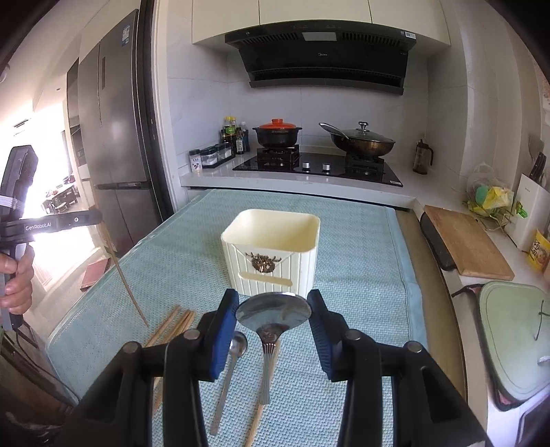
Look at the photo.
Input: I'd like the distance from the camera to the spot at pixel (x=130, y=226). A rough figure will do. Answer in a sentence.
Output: The depth of the spot at pixel (x=130, y=226) is 123 cm.
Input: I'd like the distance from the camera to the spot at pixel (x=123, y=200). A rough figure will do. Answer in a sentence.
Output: The depth of the spot at pixel (x=123, y=200) is 111 cm.
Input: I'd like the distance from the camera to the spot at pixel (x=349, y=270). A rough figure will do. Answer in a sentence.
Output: The depth of the spot at pixel (x=349, y=270) is 45 cm.
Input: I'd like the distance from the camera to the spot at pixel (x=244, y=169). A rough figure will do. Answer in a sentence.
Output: The depth of the spot at pixel (x=244, y=169) is 93 cm.
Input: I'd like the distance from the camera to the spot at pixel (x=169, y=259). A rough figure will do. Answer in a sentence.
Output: The depth of the spot at pixel (x=169, y=259) is 51 cm.
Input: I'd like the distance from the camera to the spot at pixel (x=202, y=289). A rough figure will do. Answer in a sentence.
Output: The depth of the spot at pixel (x=202, y=289) is 43 cm.
